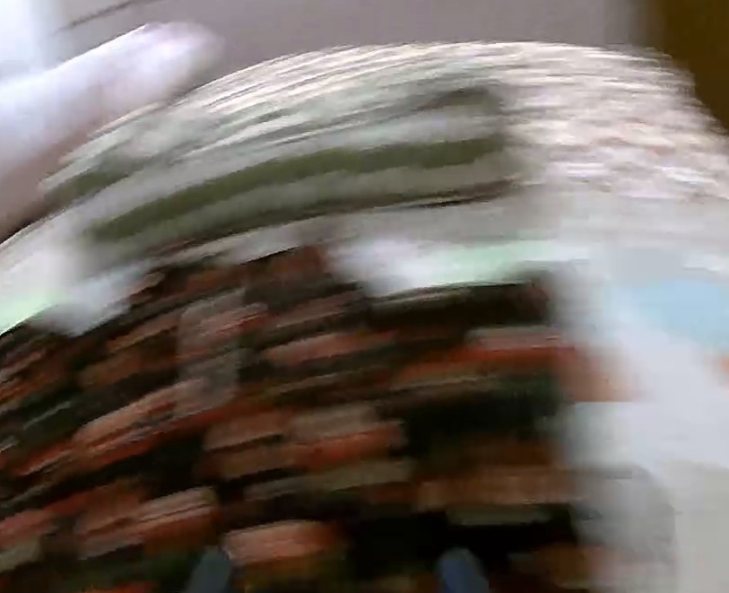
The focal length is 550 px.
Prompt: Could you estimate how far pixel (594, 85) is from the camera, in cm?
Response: 77.5 cm

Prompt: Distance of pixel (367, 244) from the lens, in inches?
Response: 15.8 in

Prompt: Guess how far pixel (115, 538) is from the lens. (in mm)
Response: 209 mm

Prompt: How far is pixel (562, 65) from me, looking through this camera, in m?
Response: 0.870 m

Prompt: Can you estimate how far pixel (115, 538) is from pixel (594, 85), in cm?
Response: 86.3 cm

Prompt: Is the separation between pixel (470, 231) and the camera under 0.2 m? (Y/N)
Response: N

